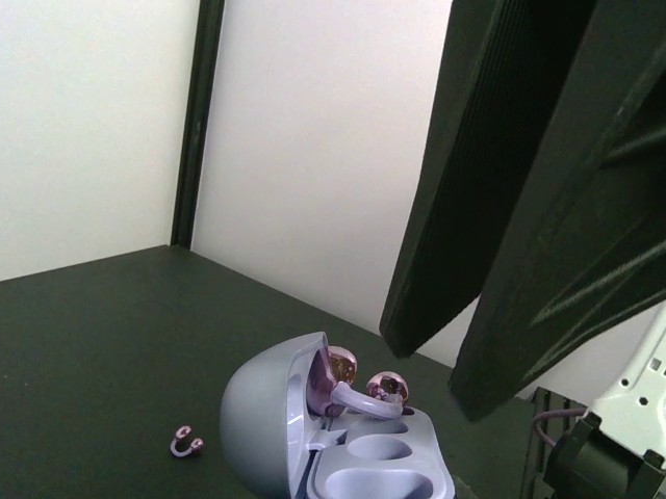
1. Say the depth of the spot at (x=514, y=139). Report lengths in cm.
The camera is 8.8 cm from the spot at (x=514, y=139).
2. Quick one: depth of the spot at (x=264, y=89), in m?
The camera is 0.788 m from the spot at (x=264, y=89).
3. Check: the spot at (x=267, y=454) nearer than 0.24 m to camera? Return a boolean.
true
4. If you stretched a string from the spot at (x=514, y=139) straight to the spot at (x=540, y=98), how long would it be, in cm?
About 0.9 cm, straight-line.
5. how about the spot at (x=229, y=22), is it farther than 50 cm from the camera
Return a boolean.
true
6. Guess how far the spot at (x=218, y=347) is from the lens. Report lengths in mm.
About 611 mm.
